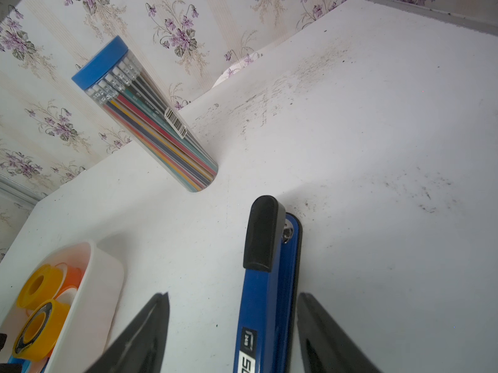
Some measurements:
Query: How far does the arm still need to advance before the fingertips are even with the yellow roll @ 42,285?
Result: Projected onto the approach axis, the distance from the fingertips to the yellow roll @ 42,285 comes to 13.5 centimetres.
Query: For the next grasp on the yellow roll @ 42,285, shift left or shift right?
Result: Relative to the end effector, the yellow roll @ 42,285 falls on the left.
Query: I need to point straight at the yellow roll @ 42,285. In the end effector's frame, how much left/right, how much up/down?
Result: To center the yellow roll @ 42,285 on the tool axis, the gripper moves 25.6 centimetres to the left and 15.5 centimetres down.
